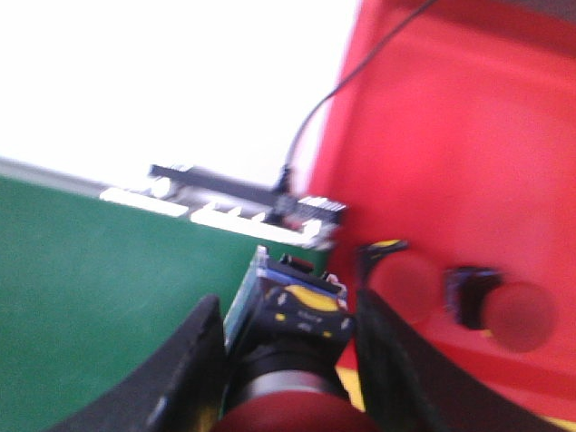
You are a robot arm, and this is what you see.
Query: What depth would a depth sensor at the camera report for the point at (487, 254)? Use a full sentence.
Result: The point at (487, 254) lies at roughly 319 mm from the camera.
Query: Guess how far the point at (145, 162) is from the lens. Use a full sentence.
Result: Along the camera's viewing axis, the point at (145, 162) is 303 mm out.
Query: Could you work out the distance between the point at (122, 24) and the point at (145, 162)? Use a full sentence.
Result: Measured in 3D, the distance from the point at (122, 24) to the point at (145, 162) is 94 mm.
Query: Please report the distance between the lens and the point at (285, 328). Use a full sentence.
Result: The point at (285, 328) sits 110 mm from the camera.
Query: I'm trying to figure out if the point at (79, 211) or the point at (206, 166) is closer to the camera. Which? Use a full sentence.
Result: Between the point at (79, 211) and the point at (206, 166), the lens is nearest to the point at (79, 211).
